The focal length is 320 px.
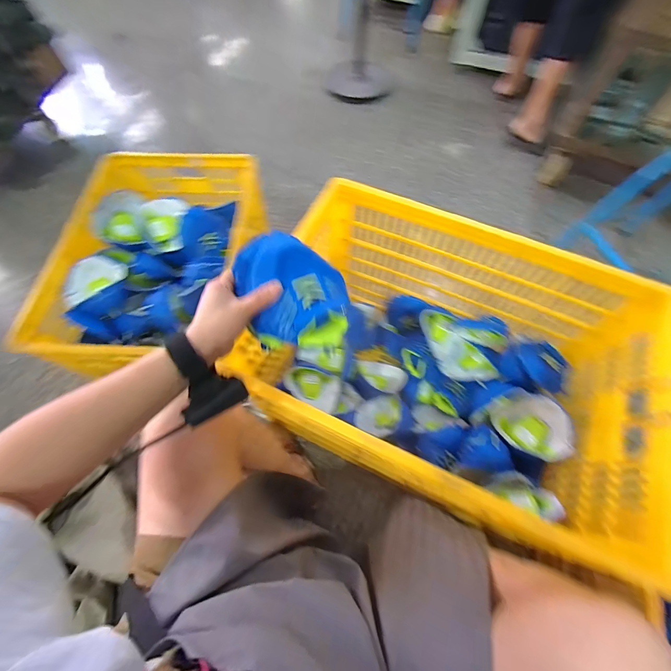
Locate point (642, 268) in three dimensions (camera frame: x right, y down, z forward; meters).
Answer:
(1.068, -0.233, 1.098)

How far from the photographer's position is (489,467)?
61.9 cm

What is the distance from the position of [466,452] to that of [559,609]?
273 mm

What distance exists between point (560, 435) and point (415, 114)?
1388 mm

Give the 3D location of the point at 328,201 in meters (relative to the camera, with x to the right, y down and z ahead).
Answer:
(-0.013, -0.273, 0.642)

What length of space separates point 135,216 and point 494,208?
1.239m

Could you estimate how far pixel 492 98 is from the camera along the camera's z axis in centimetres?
149.6

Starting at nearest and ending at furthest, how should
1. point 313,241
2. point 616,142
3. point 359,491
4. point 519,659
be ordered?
point 519,659 → point 313,241 → point 359,491 → point 616,142

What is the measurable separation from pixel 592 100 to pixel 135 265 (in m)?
1.483

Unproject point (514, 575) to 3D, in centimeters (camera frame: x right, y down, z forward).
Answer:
(25.7, 34.5, 45.3)

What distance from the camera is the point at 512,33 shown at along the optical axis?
4.340ft

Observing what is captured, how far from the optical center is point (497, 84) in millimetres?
1474

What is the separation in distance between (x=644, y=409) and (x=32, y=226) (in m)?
1.927

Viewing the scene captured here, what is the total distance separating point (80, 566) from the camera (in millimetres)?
669

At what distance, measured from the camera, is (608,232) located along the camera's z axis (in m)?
1.161

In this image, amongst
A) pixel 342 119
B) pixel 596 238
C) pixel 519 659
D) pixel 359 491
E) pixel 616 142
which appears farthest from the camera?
pixel 342 119

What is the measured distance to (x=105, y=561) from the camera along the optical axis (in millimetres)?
680

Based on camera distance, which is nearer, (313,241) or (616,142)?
(313,241)

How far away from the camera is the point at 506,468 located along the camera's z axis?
0.615m

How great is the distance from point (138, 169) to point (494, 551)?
45.17 inches

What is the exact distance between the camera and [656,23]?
825 mm

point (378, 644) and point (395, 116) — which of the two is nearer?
point (378, 644)

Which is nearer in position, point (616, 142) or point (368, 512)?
point (368, 512)
